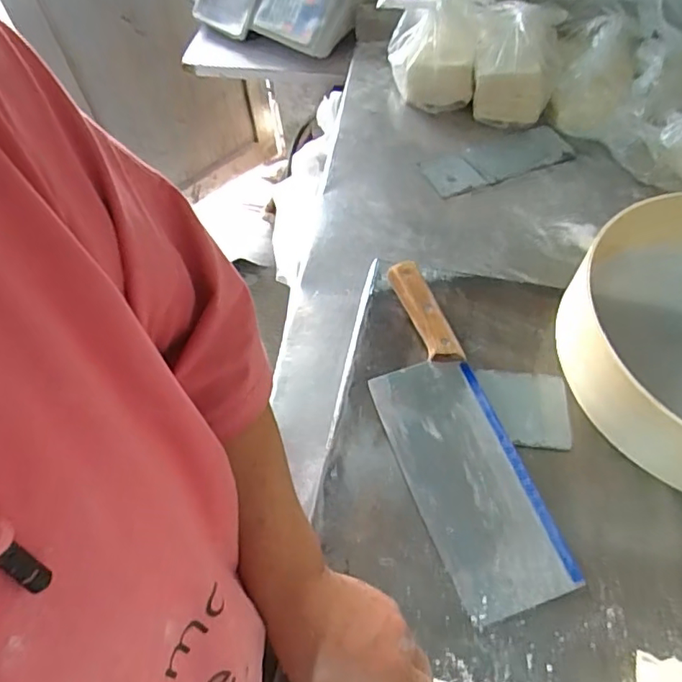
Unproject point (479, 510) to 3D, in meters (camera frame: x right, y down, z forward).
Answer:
(0.112, 0.137, 0.451)

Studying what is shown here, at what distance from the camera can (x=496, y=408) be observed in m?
0.502

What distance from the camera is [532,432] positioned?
0.487 meters

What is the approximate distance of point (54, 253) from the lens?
7.37 inches

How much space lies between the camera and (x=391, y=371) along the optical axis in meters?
0.525

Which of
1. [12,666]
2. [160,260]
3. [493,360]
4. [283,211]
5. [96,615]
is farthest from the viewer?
[283,211]

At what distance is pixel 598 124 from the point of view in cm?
71.1

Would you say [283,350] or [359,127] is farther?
[359,127]

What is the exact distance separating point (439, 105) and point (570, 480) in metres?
0.541

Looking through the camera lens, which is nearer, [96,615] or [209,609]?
[96,615]

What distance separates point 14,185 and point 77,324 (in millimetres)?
48

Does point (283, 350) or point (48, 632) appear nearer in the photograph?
point (48, 632)

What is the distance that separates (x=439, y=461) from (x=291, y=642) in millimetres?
196

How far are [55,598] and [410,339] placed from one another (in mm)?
413

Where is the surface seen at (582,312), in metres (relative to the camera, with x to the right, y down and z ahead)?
(0.229, -0.027, 0.529)

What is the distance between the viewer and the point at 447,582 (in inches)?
17.04

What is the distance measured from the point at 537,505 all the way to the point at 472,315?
195mm

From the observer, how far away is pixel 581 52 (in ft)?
2.359

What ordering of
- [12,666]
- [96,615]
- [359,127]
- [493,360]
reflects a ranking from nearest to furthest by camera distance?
[12,666] < [96,615] < [493,360] < [359,127]

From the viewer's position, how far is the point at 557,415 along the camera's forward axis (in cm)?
49.1

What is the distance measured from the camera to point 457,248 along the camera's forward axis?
0.636 meters

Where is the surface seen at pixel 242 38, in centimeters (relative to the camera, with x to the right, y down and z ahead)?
(-16.4, -50.5, 93.0)

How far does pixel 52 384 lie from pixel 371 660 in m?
0.251
